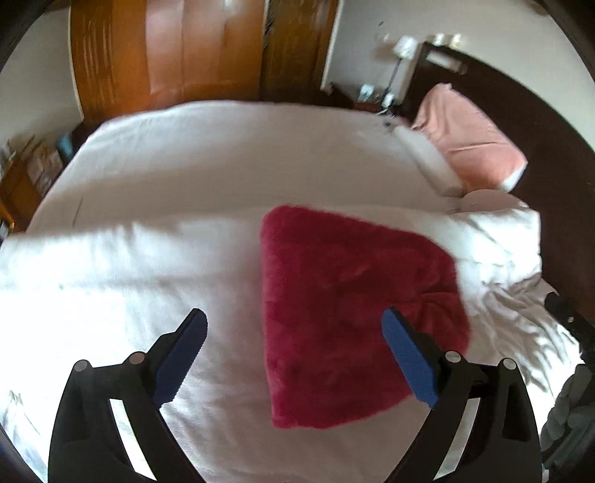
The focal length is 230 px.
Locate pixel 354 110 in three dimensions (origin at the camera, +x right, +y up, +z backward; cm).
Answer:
(39.2, 90.9, -131.6)

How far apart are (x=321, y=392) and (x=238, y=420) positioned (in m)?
0.124

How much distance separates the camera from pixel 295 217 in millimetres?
317

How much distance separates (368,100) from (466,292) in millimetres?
1498

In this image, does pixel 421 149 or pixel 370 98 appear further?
pixel 370 98

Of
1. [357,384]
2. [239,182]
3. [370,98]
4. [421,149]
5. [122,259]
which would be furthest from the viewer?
[370,98]

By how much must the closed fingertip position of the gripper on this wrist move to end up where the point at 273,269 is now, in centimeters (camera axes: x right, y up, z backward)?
(-2.8, 0.6, -15.4)

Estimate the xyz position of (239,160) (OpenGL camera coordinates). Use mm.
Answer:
(-197, 296, -741)

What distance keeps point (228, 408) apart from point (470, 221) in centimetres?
69.2

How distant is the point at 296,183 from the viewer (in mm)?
708

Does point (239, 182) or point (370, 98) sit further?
point (370, 98)

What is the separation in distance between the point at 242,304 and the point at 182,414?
18.8 cm

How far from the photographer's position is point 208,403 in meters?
0.233

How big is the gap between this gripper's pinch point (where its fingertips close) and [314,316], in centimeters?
13.9

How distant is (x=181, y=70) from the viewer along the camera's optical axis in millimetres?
1519

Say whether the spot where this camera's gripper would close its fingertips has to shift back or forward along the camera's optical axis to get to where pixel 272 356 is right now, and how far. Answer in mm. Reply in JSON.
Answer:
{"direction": "forward", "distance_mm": 107}

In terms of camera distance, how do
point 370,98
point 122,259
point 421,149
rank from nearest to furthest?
point 122,259, point 421,149, point 370,98

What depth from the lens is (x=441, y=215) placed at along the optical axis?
1.599 ft

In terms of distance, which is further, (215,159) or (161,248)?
(215,159)

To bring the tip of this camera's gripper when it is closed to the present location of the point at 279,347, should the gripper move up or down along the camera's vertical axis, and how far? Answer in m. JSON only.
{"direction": "down", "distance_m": 0.080}

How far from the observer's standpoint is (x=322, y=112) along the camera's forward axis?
1.128 m

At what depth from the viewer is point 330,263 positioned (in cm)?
29.1

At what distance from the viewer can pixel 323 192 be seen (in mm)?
705

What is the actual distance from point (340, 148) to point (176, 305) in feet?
2.828

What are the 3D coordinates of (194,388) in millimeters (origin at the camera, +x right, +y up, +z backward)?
(-136, -189, -240)

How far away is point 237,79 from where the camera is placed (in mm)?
1794

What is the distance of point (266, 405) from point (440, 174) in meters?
1.068
